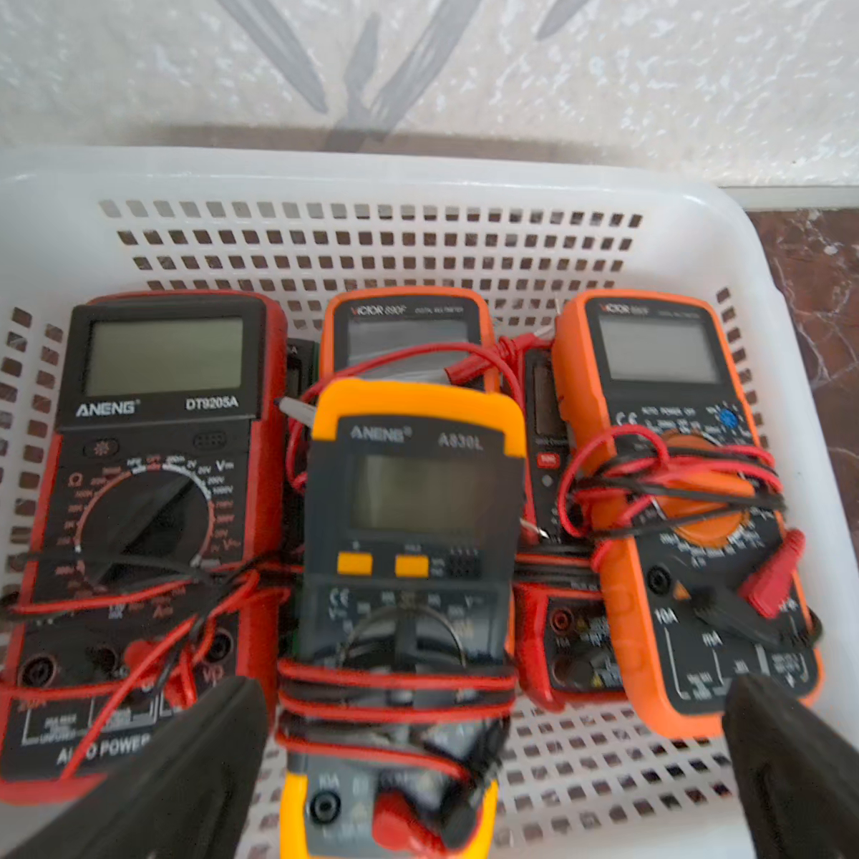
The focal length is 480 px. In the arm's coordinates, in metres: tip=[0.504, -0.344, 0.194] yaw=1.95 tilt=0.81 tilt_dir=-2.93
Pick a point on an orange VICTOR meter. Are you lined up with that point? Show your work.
Orange VICTOR meter: at (688, 506)
Spot straight below the gripper: (464, 666)
Offset right in the picture ≈ 0.088 m
Offset up in the picture ≈ 0.050 m
Picture right, in the arm's axes = (cos(yaw), sin(yaw)) = (cos(1.95), sin(1.95)) = (-0.370, 0.929)
Picture up, in the arm's axes = (-sin(yaw), cos(yaw)) = (-0.929, -0.370)
Move = offset right × picture right + offset up × picture up = 0.088 × (-0.370, 0.929) + 0.050 × (-0.929, -0.370) = (-0.079, 0.063) m
Target = tip + move = (0.504, -0.344) + (-0.079, 0.063) = (0.425, -0.281) m
Distance to move = √((-0.079)² + 0.063²) = 0.101 m
Lined up (within 0.02 m)? 0.101 ≥ 0.02, so no
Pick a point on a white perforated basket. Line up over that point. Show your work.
White perforated basket: at (330, 170)
Spot straight below the gripper: (464, 666)
Offset right in the picture ≈ -0.059 m
Offset up in the picture ≈ 0.183 m
Picture right, in the arm's axes = (cos(yaw), sin(yaw)) = (cos(1.95), sin(1.95)) = (-0.370, 0.929)
Picture up, in the arm's axes = (-sin(yaw), cos(yaw)) = (-0.929, -0.370)
Move = offset right × picture right + offset up × picture up = -0.059 × (-0.370, 0.929) + 0.183 × (-0.929, -0.370) = (-0.148, -0.123) m
Target = tip + move = (0.504, -0.344) + (-0.148, -0.123) = (0.356, -0.467) m
Distance to move = √((-0.148)² + (-0.123)²) = 0.192 m
Lined up already (within 0.02 m)? 0.192 ≥ 0.02, so no
